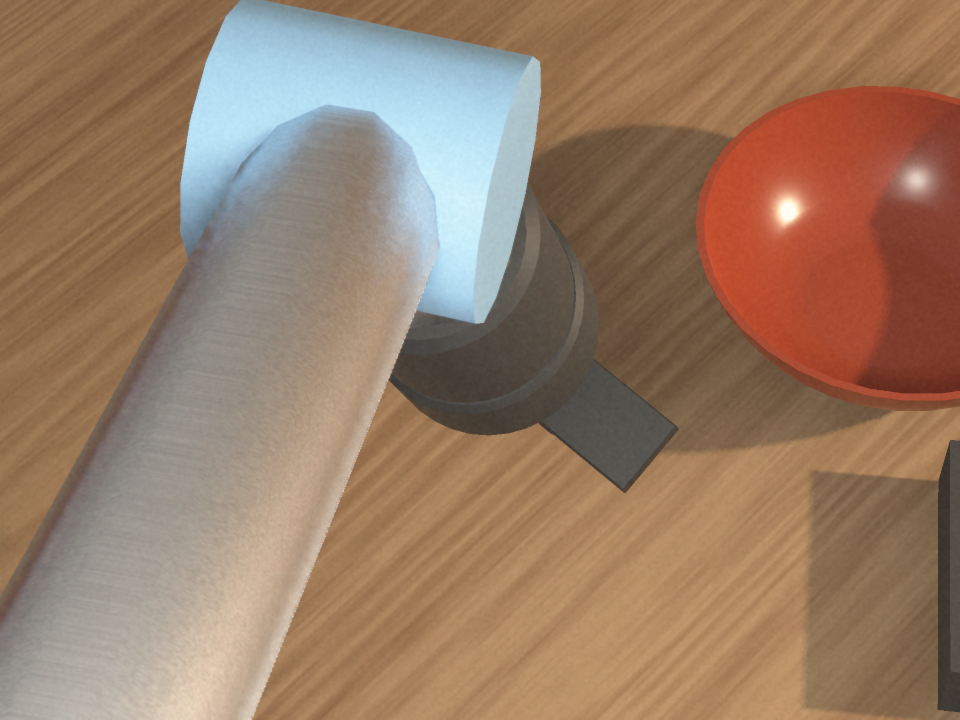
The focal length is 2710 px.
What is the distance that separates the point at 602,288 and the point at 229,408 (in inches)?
21.39

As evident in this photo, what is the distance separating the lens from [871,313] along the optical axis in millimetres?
992

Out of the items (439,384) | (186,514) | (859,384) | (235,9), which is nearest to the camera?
(186,514)

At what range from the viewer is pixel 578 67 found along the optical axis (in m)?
1.068

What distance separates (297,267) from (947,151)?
1.803ft

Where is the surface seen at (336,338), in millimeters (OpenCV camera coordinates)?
(-26, -4, 498)

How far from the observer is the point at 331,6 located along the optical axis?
108.4cm

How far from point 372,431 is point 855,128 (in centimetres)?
21.7

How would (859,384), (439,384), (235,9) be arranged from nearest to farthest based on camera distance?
(235,9)
(439,384)
(859,384)

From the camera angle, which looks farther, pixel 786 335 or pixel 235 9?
pixel 786 335

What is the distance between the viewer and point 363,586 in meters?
0.920

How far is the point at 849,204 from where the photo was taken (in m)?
1.017

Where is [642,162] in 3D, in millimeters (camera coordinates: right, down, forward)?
(62, -76, 1039)

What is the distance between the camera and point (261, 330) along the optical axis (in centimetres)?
48.8

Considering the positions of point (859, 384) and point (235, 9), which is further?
point (859, 384)

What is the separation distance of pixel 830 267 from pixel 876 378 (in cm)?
5.3

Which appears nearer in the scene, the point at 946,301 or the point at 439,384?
the point at 439,384

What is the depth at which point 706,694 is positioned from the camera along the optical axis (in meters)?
0.898

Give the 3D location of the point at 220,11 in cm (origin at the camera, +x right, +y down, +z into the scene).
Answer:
(-10.4, -13.9, 108.1)

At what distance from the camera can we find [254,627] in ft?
1.431

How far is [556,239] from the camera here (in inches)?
27.46

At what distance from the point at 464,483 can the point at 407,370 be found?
0.268m
